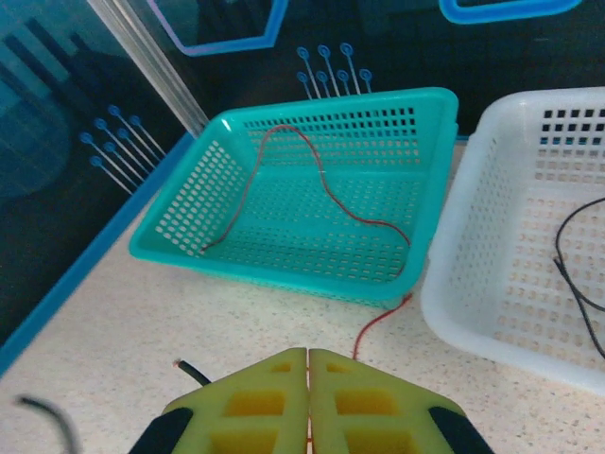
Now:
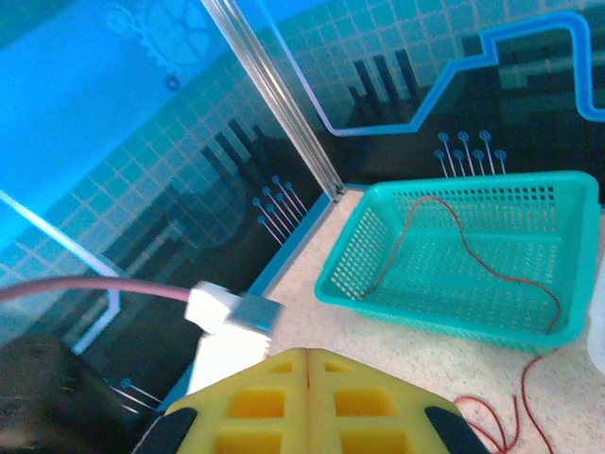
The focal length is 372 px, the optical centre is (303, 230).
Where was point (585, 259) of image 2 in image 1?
[433, 189]
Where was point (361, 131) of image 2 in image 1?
[214, 49]
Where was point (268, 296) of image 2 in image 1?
[107, 256]
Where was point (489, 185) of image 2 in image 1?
[346, 108]
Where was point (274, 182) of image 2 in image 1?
[112, 113]
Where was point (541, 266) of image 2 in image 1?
[401, 205]
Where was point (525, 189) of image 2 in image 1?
[384, 112]
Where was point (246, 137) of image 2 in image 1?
[59, 48]
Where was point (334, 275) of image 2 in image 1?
[160, 224]
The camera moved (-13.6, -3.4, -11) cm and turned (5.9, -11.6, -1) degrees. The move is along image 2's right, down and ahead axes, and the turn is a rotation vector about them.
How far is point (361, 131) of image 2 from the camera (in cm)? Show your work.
In image 1: (214, 49)
Lens distortion: small
Corrected for the turn = (214, 49) rotated by (-5.9, 11.6, 1) degrees = (296, 97)
Shift in x = 296 − 361 = -65 px
Pixels from centre = 296 − 303 = -7 px
Depth = (focal length × move right − pixels from centre × move ahead) / shift = (372 × (-13.6) − (-7) × (-11)) / (-65) = (-5059.2 − 77) / (-65) = -5136.2 / (-65) = 79.0 cm
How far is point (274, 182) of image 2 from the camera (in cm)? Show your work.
In image 1: (112, 113)
Lens distortion: small
Corrected for the turn = (112, 113) rotated by (-5.9, 11.6, 1) degrees = (204, 159)
Shift in x = 204 − 274 = -70 px
Pixels from centre = 204 − 303 = -99 px
Depth = (focal length × move right − pixels from centre × move ahead) / shift = (372 × (-13.6) − (-99) × (-11)) / (-70) = (-5059.2 − 1089) / (-70) = -6148.2 / (-70) = 87.8 cm
